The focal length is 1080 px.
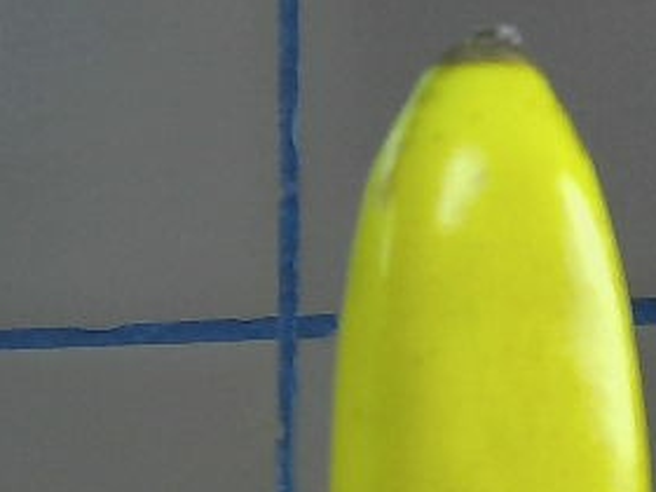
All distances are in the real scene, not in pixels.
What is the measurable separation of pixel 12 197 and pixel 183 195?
0.099 metres

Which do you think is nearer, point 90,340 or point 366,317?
point 366,317

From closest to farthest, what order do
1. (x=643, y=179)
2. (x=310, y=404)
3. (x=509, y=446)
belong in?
1. (x=509, y=446)
2. (x=643, y=179)
3. (x=310, y=404)

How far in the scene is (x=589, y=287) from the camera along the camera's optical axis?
0.113m

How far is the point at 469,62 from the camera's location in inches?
5.07

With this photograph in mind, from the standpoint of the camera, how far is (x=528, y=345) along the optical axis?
0.108 meters

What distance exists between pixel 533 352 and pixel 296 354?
35.9cm

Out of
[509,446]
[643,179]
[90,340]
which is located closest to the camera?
[509,446]

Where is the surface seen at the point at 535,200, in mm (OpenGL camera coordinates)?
(22, 5, -115)

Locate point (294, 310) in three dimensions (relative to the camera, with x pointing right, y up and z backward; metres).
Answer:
(-0.015, -0.028, -0.469)

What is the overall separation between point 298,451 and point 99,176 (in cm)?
17.0

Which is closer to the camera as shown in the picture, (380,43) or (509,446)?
(509,446)

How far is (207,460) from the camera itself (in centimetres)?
47.3

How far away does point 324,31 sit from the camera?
1.609ft

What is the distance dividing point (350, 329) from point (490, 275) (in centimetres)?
1.7

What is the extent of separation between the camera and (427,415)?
10.8 cm

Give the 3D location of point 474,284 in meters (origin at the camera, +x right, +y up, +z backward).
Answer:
(0.015, -0.004, -0.111)

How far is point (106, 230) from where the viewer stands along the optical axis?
1.708ft

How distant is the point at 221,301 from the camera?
0.486m

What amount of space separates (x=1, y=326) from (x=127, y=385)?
8.2 centimetres

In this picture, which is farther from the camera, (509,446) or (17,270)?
(17,270)

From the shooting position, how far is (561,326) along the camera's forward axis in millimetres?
110

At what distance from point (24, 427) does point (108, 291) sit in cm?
7.8
